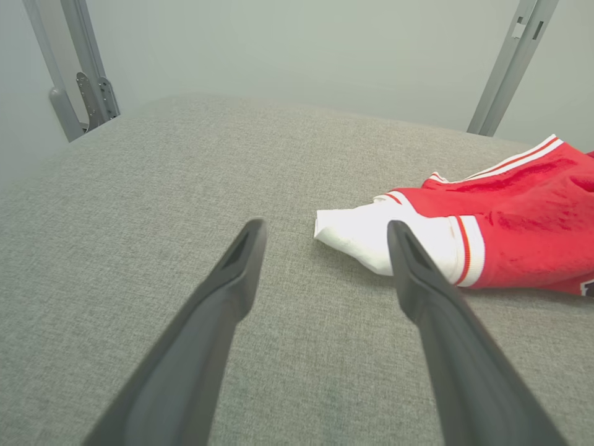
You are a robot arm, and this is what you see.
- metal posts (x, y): (509, 61)
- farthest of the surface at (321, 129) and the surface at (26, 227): The surface at (321, 129).
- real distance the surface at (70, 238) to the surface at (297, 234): 16 centimetres.
